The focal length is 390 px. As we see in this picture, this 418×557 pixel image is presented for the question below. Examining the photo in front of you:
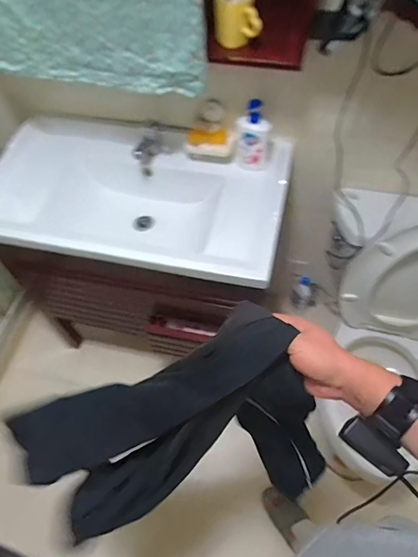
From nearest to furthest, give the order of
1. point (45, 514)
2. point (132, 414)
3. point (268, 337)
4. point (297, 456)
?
1. point (268, 337)
2. point (132, 414)
3. point (297, 456)
4. point (45, 514)

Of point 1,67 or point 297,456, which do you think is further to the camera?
point 1,67

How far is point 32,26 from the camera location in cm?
87.5

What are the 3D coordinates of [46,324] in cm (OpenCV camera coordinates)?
(-71.0, 20.0, 171.1)

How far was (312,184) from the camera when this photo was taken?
1254mm

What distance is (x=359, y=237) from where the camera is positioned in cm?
111.2

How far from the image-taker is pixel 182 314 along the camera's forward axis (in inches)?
48.86

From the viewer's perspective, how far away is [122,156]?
3.853 ft

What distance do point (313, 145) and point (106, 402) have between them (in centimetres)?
91.3

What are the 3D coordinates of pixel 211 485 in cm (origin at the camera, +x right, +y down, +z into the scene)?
(0.9, 74.6, 141.2)

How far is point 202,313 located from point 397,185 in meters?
0.673

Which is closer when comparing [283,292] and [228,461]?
[228,461]

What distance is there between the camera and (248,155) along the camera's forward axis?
1.088 meters

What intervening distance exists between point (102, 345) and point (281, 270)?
33.68 inches

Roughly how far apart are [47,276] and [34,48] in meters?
0.608

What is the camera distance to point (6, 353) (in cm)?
165.3

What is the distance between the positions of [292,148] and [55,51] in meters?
0.687

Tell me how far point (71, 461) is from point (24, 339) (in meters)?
1.146

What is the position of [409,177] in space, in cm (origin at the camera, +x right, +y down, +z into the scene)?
(56.0, -28.1, 109.6)

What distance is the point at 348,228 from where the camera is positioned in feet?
3.786

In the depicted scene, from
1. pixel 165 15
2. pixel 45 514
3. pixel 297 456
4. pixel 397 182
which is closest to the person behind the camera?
pixel 297 456

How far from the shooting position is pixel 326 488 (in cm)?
119.2

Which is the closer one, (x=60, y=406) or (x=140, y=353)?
(x=60, y=406)
